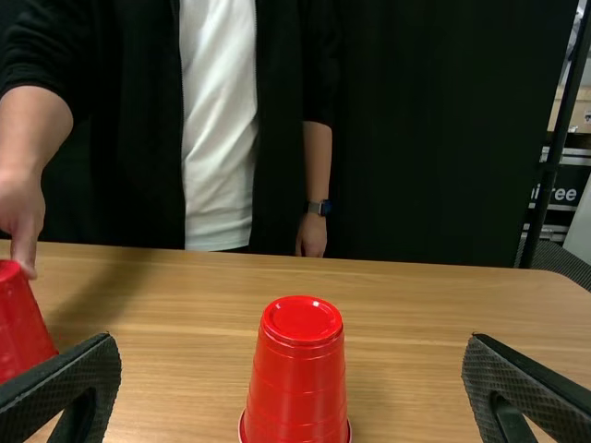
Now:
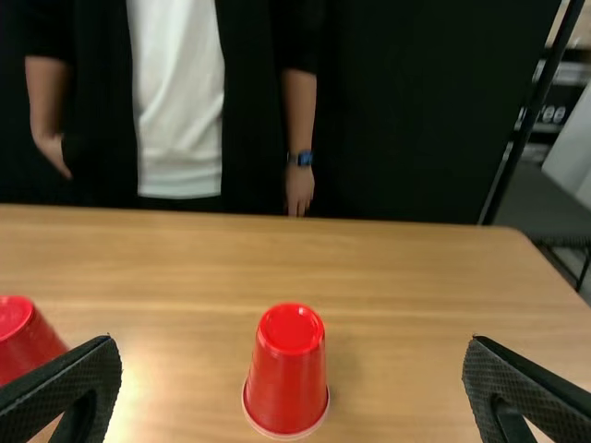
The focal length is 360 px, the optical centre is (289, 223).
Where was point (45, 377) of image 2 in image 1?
on the gripper
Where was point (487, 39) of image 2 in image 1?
[494, 99]
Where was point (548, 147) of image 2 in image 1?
[565, 228]
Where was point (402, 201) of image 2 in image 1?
[424, 260]
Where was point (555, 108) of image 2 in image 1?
[565, 190]
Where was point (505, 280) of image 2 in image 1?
[556, 315]
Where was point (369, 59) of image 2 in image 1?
[384, 116]
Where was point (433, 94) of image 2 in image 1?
[448, 149]
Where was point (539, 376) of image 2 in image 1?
on the gripper
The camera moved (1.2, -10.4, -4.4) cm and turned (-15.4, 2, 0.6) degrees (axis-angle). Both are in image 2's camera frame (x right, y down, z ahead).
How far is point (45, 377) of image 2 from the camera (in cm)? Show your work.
Match in image 1: it moves with the camera, so can't triangulate
Estimated depth ≈ 6.9 cm
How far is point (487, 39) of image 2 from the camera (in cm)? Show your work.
Match in image 1: (494, 99)
Lens distortion: small
With the camera's turn undone = (494, 99) rotated by (15.4, -2, -0.6) degrees = (504, -22)
Parallax in y = -22 - 39 = -61 px
Pixels from centre = -22 - 223 = -245 px
Depth = (focal length · move down - pixels from centre · move ahead) / parallax = (360 · (-10.4) - (-245) · (-4.4)) / (-61) = (-3744 - 1078) / (-61) = -4822 / (-61) = 79.0 cm
